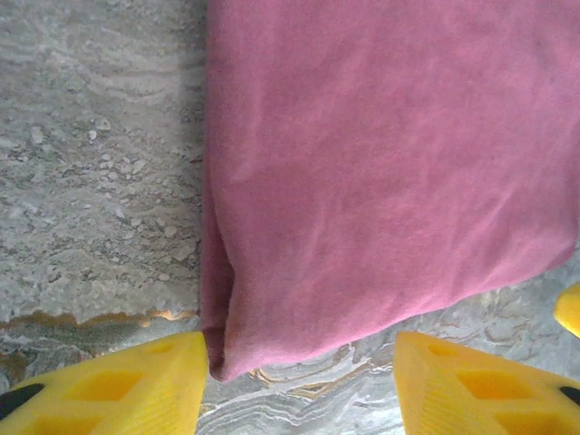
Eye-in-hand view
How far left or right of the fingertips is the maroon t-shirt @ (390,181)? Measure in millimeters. right 32mm
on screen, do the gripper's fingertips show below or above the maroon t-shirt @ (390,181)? below
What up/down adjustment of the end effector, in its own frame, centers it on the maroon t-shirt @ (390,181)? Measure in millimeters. up 29mm
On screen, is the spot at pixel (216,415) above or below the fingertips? below
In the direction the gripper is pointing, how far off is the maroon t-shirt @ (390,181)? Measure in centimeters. 5.1cm
